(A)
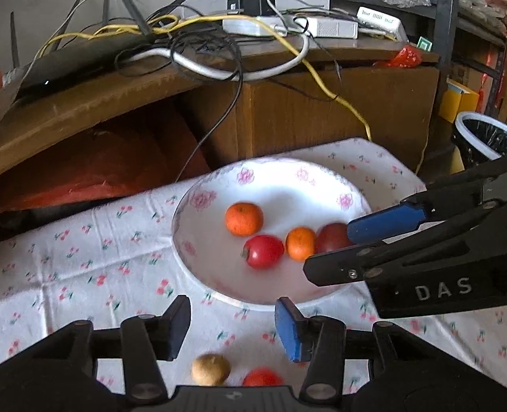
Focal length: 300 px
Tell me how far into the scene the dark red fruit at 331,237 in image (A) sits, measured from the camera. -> It's roughly 8.5 inches from the lens.
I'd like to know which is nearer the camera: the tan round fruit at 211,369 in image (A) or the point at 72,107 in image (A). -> Closer: the tan round fruit at 211,369 in image (A)
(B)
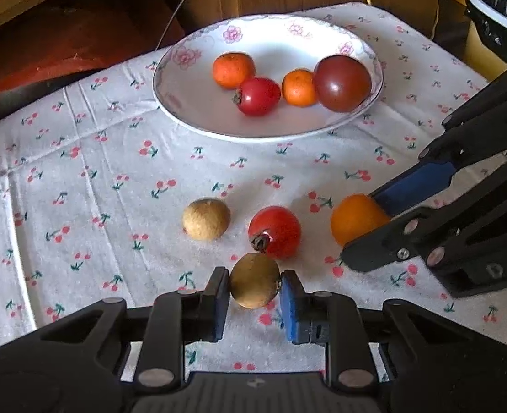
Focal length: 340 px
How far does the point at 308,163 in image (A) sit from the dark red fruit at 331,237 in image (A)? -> Straight line: 4.9 inches.
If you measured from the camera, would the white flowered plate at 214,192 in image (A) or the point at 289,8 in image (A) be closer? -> The white flowered plate at 214,192 in image (A) is nearer the lens.
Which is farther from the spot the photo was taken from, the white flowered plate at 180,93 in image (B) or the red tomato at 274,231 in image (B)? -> Looks like the white flowered plate.
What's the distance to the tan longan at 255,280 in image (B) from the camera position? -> Its depth is about 5.8 inches.
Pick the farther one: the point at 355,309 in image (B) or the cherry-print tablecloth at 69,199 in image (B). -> The cherry-print tablecloth at 69,199 in image (B) is further away.
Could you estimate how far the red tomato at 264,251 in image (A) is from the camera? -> Somewhere near 9.3 inches.
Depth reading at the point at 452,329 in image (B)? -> I'd say 3.0 inches.
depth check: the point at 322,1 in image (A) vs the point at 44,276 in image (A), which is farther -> The point at 322,1 in image (A) sits farther back.
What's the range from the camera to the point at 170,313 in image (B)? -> I'd say 3.6 inches.
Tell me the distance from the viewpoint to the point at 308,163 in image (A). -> Around 12.5 inches.
